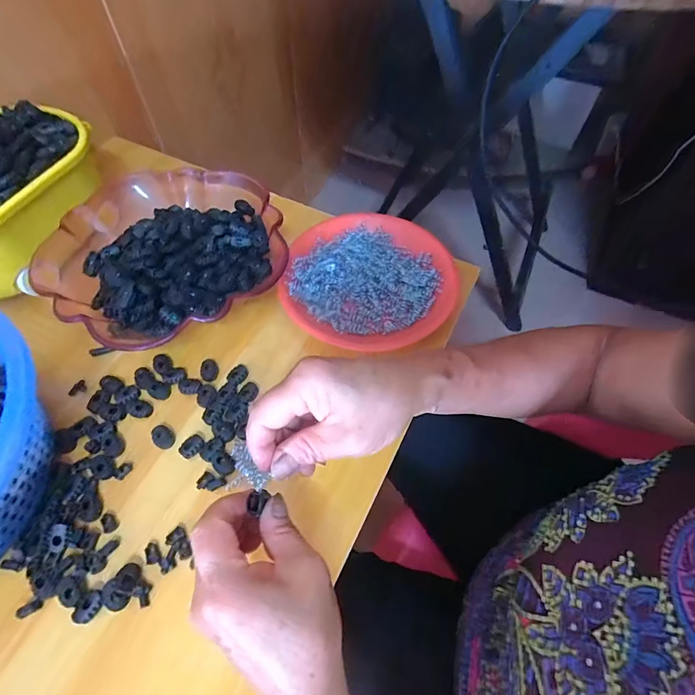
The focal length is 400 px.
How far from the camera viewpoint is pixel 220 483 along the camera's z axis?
0.342 meters

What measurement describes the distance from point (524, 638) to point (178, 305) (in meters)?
0.376

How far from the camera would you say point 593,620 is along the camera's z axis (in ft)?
0.648

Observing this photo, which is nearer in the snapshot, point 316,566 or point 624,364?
point 316,566

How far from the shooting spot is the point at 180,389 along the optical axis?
1.278ft

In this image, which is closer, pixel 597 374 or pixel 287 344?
pixel 597 374

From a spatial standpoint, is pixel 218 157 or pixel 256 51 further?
pixel 218 157

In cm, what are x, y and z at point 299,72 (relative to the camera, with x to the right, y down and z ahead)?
(-12.7, -72.8, 105.5)

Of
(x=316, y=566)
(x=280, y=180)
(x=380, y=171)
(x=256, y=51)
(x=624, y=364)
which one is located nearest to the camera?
(x=316, y=566)

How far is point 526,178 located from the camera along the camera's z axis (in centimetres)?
129.8

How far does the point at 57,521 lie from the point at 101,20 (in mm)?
641

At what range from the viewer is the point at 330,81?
1.045m

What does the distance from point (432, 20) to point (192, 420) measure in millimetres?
727

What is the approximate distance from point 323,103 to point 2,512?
120.0cm

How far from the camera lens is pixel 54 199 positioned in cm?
43.2

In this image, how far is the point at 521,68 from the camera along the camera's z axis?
54.3 centimetres

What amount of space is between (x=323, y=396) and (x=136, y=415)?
0.239 meters

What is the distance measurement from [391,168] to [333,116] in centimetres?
26.1

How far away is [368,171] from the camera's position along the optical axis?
1.385m

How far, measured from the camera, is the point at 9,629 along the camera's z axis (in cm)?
29.3

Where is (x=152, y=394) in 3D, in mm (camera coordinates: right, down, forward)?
(-189, 45, 387)

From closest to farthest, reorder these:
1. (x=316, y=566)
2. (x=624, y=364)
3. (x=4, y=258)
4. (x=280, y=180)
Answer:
1. (x=316, y=566)
2. (x=624, y=364)
3. (x=4, y=258)
4. (x=280, y=180)

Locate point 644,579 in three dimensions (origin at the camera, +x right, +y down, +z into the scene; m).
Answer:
(0.142, 0.110, 0.190)
